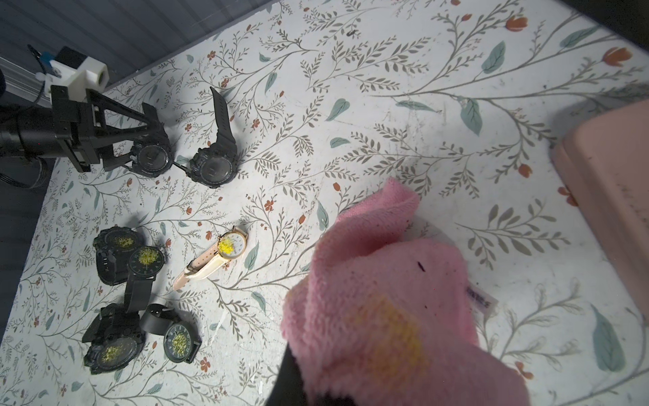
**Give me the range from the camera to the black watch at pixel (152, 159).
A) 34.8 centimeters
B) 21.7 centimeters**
A

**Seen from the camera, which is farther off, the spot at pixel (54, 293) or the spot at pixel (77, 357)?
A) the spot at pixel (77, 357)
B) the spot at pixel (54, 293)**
B

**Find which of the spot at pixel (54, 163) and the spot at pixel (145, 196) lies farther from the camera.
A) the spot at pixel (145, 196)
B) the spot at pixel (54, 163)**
B

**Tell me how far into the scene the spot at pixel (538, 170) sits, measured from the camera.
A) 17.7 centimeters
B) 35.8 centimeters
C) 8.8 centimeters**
A

